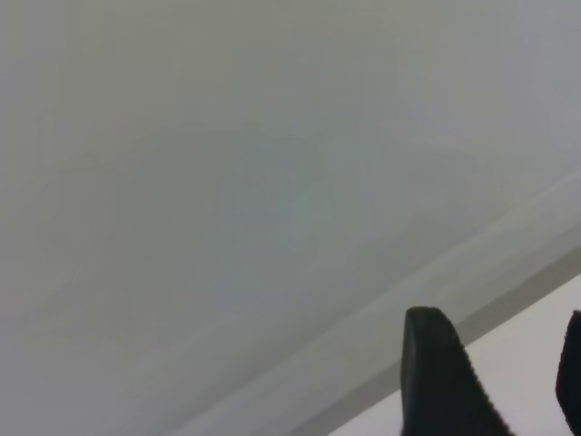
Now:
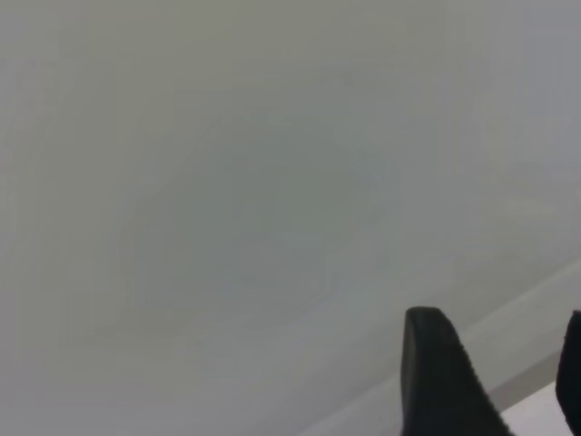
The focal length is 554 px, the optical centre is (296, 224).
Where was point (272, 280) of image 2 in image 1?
[136, 264]
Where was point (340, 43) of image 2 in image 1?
out of view
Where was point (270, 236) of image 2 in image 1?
[133, 214]
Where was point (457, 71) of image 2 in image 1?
[344, 37]
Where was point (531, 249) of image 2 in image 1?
[415, 232]
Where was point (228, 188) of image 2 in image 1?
[77, 155]
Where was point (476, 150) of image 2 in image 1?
[362, 126]
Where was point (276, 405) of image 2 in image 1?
[143, 404]
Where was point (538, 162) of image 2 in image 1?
[424, 142]
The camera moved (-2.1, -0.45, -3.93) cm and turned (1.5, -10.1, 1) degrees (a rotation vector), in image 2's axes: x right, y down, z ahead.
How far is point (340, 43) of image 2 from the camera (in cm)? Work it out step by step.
Match in image 1: out of view, so can't triangulate
Depth by eye ≈ 35.7 cm
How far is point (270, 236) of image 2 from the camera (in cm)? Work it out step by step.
Match in image 1: (133, 214)
Lens distortion: small
Without the rotation = (133, 214) rotated by (-1.5, 10.1, -1) degrees = (235, 231)
Parallax in x = 235 - 270 = -35 px
Pixels from centre = 235 - 296 = -61 px
Depth = (focal length × move right - pixels from centre × move ahead) / parallax = (554 × (-2.1) - (-61) × (-3.93)) / (-35) = (-1163.4 - 239.73) / (-35) = -1403.13 / (-35) = 40.1 cm
